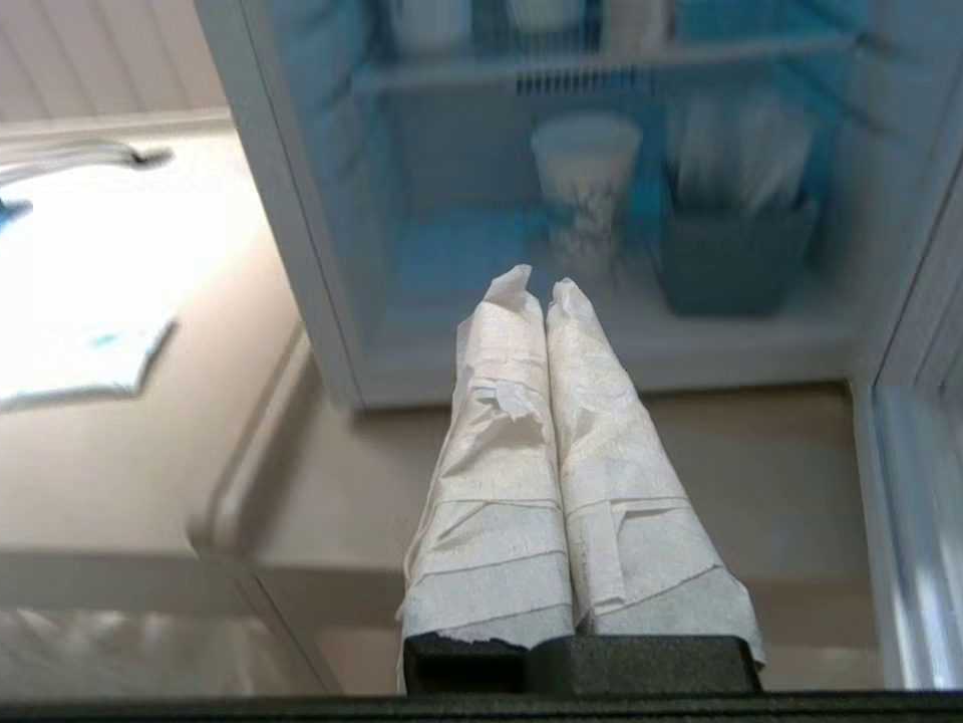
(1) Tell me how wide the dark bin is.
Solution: 86 mm wide.
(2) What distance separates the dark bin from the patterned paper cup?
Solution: approx 112 mm
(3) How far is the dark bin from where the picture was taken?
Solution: I'd estimate 393 mm.
